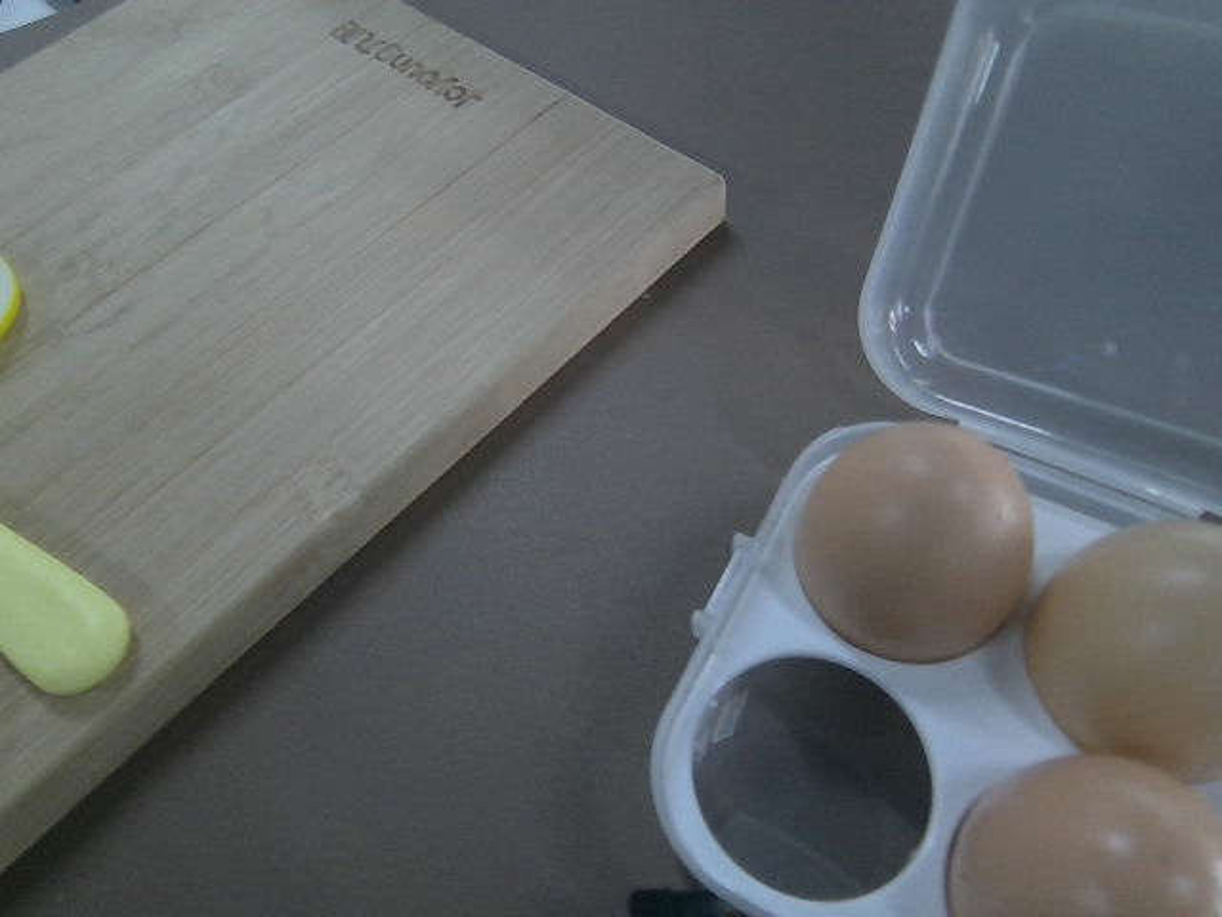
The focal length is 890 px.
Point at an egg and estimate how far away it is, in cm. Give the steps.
Pixel: (913, 535)
Endpoints: (913, 423), (913, 661)
Size in pixels = 661 - 423 = 238 px
Real size ≈ 4.5 cm
Distance = focal length * real size / size in pixels = 890 * 4.5 / 238 = 16.8 cm
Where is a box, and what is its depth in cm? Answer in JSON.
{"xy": [850, 820], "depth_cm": 18.2}
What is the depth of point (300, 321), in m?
0.242
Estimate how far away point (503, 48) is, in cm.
33.0
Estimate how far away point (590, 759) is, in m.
0.193
